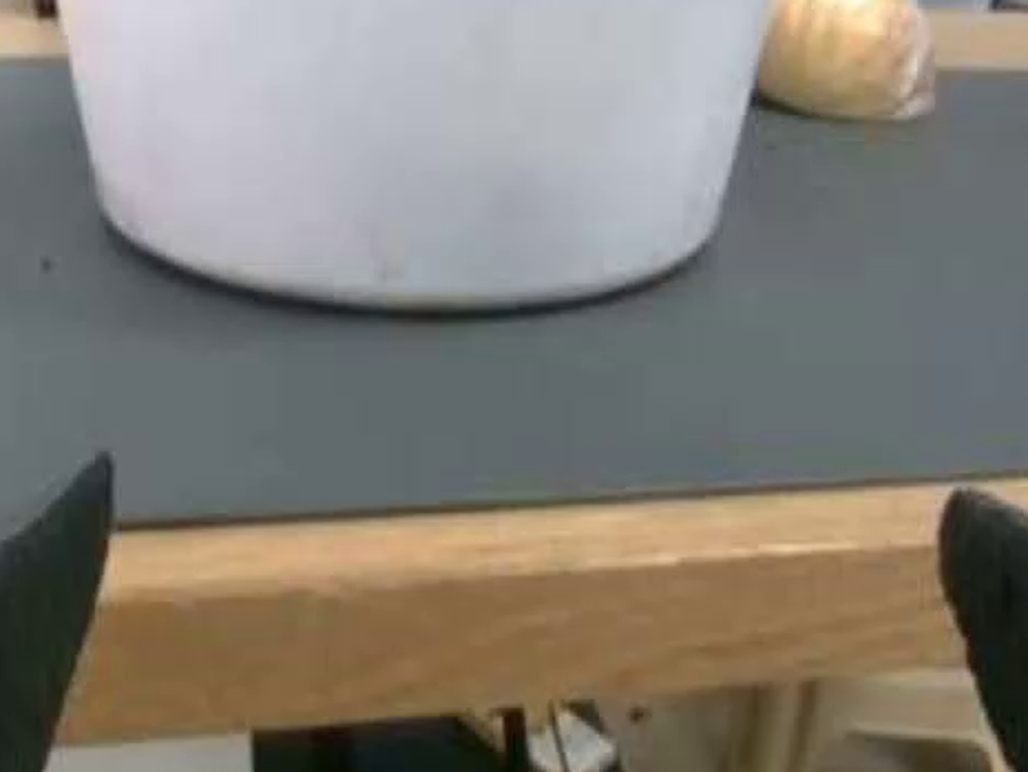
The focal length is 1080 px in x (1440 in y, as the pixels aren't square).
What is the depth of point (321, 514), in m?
0.22
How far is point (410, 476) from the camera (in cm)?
22.8
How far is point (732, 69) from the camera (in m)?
0.29
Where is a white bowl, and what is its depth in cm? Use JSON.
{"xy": [414, 9], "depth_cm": 24.2}
